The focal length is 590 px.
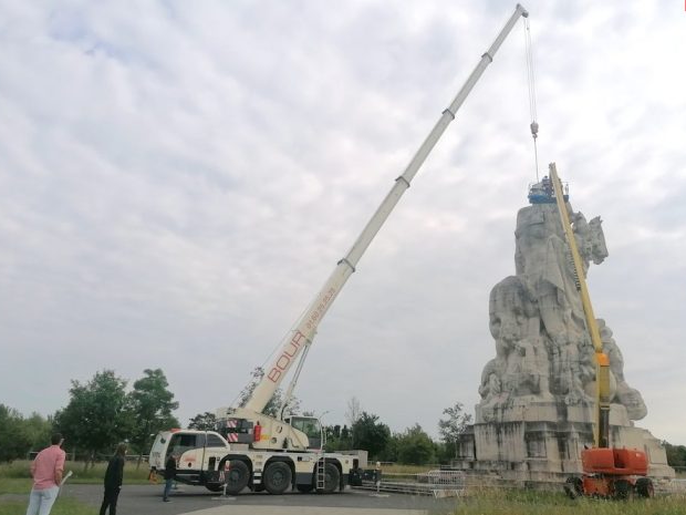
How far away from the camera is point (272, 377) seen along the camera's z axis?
18931mm

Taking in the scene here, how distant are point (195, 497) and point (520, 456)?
43.0 feet

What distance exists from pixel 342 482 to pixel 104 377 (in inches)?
657

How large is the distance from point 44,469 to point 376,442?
34.0 metres

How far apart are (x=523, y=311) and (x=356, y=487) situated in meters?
10.9

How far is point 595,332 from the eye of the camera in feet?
67.8

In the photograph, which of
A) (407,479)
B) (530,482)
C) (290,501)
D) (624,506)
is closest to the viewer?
(624,506)

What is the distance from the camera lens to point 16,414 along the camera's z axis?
43.7 m

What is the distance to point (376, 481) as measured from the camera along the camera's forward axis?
68.0 feet

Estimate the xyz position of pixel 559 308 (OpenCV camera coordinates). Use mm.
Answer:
(9760, 2300, 26199)

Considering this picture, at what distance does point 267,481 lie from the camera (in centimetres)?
1823

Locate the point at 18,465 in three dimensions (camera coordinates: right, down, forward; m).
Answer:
(-15.37, 9.86, 28.26)

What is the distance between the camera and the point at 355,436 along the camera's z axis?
39.6 m

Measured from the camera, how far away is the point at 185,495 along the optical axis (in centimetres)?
1827

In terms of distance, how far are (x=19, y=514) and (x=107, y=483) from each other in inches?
96.1

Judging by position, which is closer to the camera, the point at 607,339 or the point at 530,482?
the point at 530,482

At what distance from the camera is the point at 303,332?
19.4 meters

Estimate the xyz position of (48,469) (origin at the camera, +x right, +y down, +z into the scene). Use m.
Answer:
(-3.95, 2.83, 7.98)

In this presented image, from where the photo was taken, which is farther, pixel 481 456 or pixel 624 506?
pixel 481 456

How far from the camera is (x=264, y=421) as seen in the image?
61.6ft

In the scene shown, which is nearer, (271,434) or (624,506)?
(624,506)

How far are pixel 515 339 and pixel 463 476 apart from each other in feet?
22.5

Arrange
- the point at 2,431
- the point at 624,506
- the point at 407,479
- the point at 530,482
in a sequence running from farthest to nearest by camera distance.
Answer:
the point at 2,431 → the point at 407,479 → the point at 530,482 → the point at 624,506
